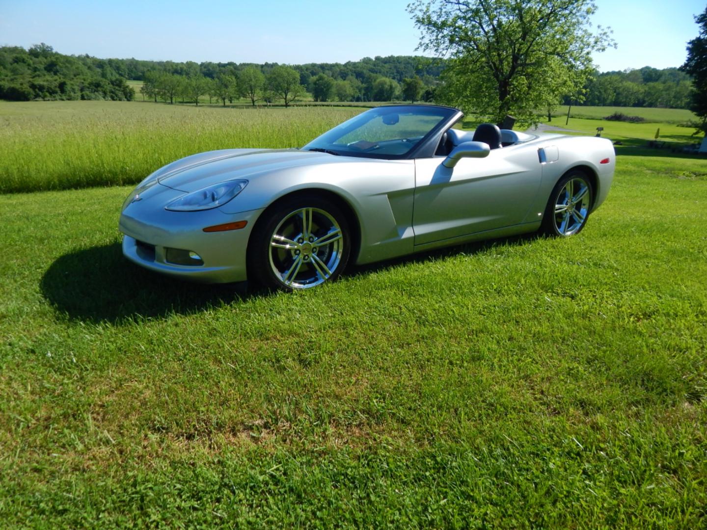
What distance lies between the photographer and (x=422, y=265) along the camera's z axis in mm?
3855

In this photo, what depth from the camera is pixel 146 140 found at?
35.1 ft

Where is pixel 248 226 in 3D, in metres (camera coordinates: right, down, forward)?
(-0.65, -0.24, 3.02)

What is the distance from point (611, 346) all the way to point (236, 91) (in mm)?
61093

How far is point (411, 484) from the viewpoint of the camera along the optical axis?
5.70ft

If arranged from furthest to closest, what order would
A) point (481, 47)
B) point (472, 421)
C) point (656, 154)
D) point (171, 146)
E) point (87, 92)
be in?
point (87, 92) > point (656, 154) > point (481, 47) > point (171, 146) > point (472, 421)

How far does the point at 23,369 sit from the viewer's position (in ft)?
7.85

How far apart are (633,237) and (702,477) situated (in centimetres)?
356

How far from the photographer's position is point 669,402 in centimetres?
220

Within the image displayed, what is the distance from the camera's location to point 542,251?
14.1 feet

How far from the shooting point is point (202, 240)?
294 centimetres

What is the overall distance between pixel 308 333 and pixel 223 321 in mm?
552

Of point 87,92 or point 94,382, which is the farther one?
point 87,92

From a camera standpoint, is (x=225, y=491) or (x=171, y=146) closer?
(x=225, y=491)

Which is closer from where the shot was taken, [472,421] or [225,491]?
[225,491]

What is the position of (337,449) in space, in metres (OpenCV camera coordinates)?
(-0.06, 0.73, 1.91)

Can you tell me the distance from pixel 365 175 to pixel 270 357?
152cm

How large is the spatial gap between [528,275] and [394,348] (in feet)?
5.08

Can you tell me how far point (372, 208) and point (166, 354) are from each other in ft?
5.47

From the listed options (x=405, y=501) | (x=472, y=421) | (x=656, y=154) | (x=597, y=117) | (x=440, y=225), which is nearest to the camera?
(x=405, y=501)

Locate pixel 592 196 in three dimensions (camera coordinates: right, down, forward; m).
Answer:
(2.42, -0.70, 4.91)

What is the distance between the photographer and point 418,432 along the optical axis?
78.4 inches

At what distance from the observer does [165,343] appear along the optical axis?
2641 mm
